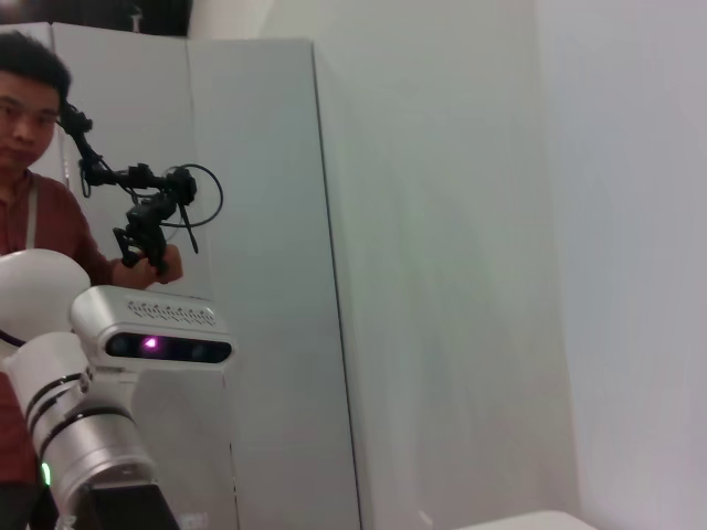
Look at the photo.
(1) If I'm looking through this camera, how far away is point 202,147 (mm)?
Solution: 1956 mm.
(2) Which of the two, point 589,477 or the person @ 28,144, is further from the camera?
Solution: The person @ 28,144.
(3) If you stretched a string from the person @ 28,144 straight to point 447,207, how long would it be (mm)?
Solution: 827 mm.
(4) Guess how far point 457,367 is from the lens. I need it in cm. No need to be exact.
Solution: 141 cm.
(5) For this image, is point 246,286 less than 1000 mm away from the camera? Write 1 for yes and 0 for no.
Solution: 0
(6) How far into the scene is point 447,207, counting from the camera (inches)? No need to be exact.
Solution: 55 in.
